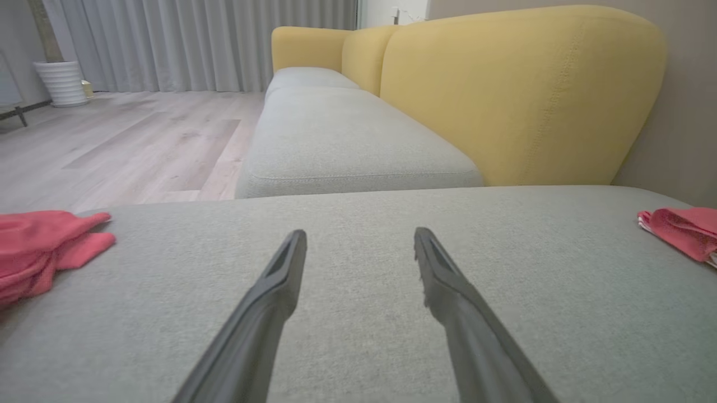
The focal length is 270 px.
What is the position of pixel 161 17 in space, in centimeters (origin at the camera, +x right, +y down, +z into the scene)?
(-209.9, -209.7, 278.1)

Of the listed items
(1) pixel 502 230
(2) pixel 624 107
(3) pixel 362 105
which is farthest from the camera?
(3) pixel 362 105

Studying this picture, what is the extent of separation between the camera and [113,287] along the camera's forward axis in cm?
23.0

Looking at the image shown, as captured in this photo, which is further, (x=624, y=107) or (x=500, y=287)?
(x=624, y=107)

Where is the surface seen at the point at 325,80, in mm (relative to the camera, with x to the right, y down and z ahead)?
(-213, -859, 1750)

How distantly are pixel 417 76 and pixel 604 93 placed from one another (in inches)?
26.20

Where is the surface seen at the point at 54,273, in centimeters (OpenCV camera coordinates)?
(-28.5, 5.7, 24.1)

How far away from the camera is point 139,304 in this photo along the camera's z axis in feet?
0.71

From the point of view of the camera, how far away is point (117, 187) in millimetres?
1139

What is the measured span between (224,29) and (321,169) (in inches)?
134.36

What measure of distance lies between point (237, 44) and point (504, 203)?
144.55 inches

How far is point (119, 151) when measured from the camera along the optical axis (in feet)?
4.86

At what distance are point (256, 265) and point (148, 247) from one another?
0.13 meters

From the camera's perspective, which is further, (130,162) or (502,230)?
(130,162)

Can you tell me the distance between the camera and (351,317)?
0.696 ft

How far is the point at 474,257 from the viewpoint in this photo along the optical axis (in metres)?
0.28

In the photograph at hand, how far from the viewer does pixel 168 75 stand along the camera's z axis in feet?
10.08

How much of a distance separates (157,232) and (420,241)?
32.7 centimetres

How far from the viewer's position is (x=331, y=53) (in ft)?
8.16

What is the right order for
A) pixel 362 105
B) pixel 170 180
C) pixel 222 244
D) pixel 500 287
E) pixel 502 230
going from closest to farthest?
pixel 500 287, pixel 222 244, pixel 502 230, pixel 362 105, pixel 170 180

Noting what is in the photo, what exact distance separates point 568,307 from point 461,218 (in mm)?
147

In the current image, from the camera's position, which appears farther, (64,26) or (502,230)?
(64,26)

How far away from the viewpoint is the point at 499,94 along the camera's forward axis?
0.64 m
